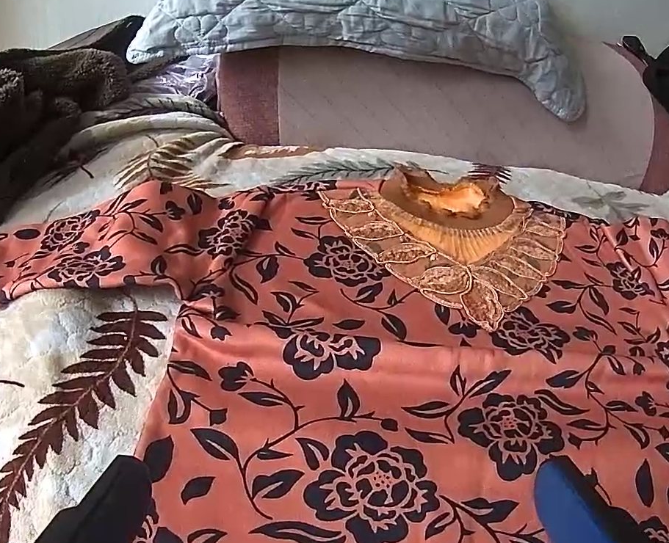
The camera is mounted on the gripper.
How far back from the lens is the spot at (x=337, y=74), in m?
Around 0.596 meters.

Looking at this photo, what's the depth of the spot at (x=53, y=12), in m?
Its depth is about 0.837 meters.

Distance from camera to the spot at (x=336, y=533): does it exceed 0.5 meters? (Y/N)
N.

